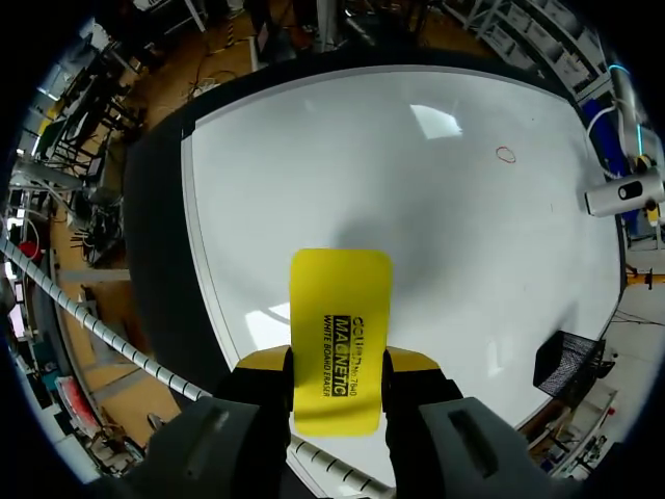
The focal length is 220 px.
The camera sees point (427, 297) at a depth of 189 mm.
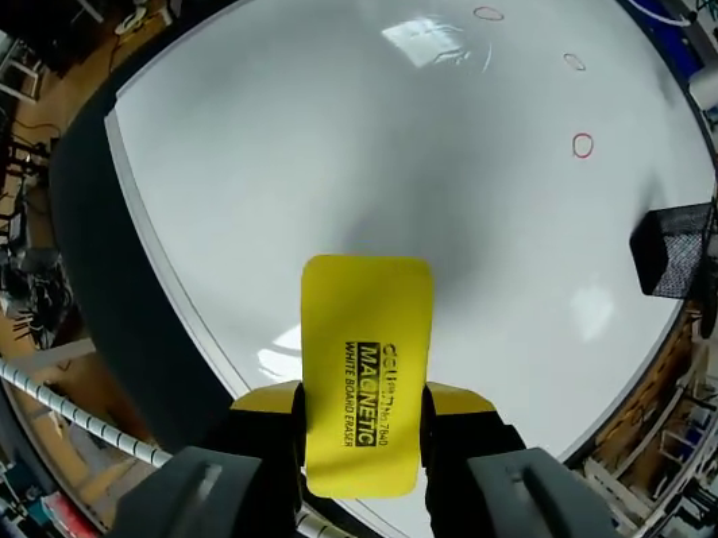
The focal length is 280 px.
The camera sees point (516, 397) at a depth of 186 mm.
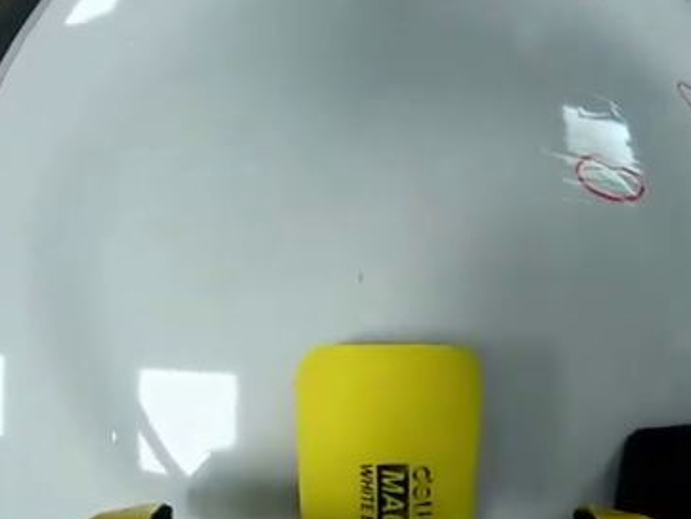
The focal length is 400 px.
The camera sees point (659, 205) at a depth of 141 mm.
